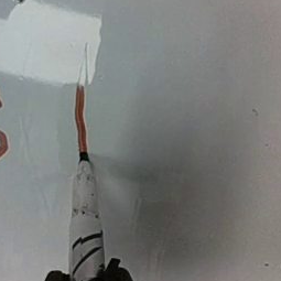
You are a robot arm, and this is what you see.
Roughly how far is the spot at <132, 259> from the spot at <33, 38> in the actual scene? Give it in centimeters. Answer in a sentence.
The spot at <33, 38> lies at a distance from the spot at <132, 259> of about 9.7 cm.

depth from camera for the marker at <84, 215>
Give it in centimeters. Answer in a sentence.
Looking through the camera, the marker at <84, 215> is about 11.5 cm away.

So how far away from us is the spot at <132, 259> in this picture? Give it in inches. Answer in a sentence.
The depth of the spot at <132, 259> is 6.1 in.

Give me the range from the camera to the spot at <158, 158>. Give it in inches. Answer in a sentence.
The spot at <158, 158> lies at roughly 5.5 in from the camera.

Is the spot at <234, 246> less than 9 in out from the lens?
yes

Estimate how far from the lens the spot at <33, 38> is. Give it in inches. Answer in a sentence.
From the lens, the spot at <33, 38> is about 4.9 in away.

